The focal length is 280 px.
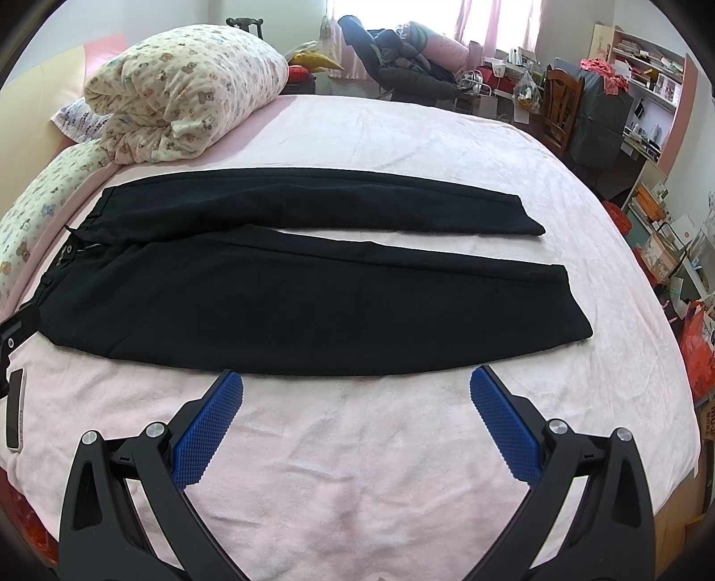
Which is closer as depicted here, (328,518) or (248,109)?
(328,518)

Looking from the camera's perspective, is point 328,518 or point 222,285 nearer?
point 328,518

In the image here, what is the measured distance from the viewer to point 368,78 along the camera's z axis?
1711 millimetres

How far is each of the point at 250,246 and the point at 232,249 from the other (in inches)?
1.01

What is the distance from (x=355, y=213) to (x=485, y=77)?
1.94 metres

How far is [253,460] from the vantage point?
0.20 metres

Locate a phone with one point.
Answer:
(14, 409)

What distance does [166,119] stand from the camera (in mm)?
453

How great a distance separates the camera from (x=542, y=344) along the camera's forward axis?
27.7cm

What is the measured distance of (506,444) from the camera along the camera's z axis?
0.07 m

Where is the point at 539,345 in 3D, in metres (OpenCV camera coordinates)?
(0.224, 0.068, 0.276)

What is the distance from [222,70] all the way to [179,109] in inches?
5.70

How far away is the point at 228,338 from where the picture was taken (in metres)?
0.27

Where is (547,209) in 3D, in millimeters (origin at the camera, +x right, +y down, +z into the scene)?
(438, -184, 498)

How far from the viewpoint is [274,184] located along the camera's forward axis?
0.39 metres

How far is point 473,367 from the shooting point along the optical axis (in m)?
0.27

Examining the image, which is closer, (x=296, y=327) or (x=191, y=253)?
(x=296, y=327)

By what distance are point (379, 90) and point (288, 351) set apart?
2.26m
